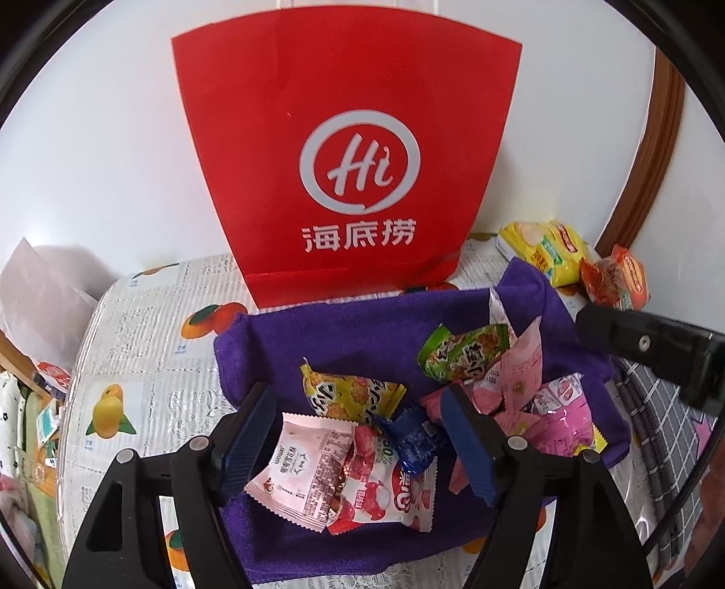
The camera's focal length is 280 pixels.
How much farther the point at x=199, y=324 is than the point at x=454, y=493 from the camera: 11 centimetres.
The point at x=404, y=219 lies at a distance from the point at x=199, y=324 of about 24 centimetres.
Measured from the camera, the point at x=404, y=219 is 22 centimetres away.
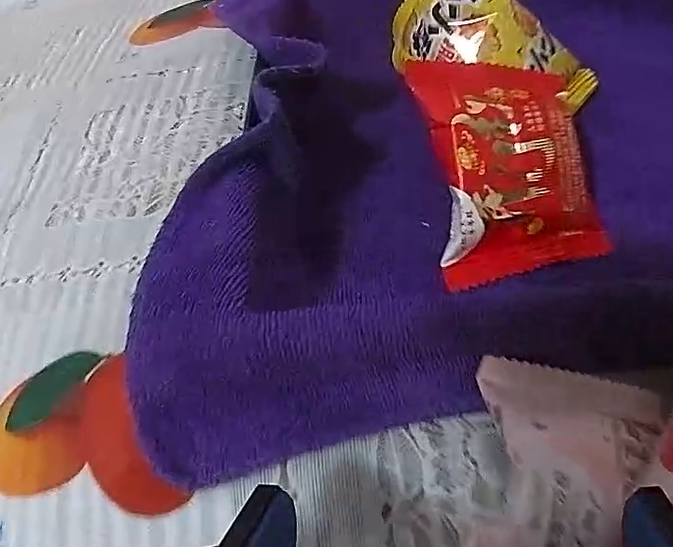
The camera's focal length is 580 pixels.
The point at x=270, y=471 lies at a distance from the point at x=219, y=102 of about 16 centimetres.
Measured from the camera, the point at x=270, y=471 is 14 centimetres away.
